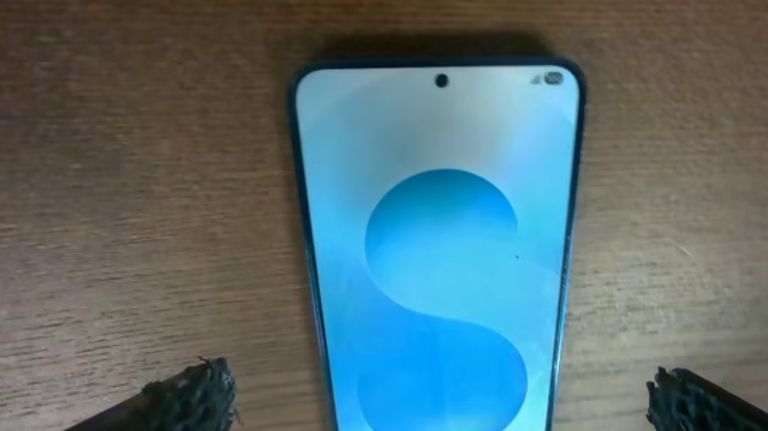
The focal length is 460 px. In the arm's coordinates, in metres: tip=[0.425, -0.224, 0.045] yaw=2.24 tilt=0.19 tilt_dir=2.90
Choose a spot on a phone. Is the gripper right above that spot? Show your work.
Phone: at (436, 142)
Where the gripper would land: (425, 292)
Error right in the image ≈ 0.003 m
Error up in the image ≈ 0.045 m
Image right, in the arm's axes = (cos(yaw), sin(yaw)) = (cos(2.24), sin(2.24)) = (-0.620, 0.784)
Image up, in the arm's axes = (-sin(yaw), cos(yaw)) = (-0.784, -0.620)
Move = error right · image right + error up · image up = 0.003 · (-0.620, 0.784) + 0.045 · (-0.784, -0.620) = (-0.037, -0.026) m
Goal = tip + move = (0.425, -0.224) + (-0.037, -0.026) = (0.388, -0.250) m
Distance to move = √((-0.037)² + (-0.026)²) = 0.045 m
Lined up (within 0.02 m)? 0.045 ≥ 0.02, so no
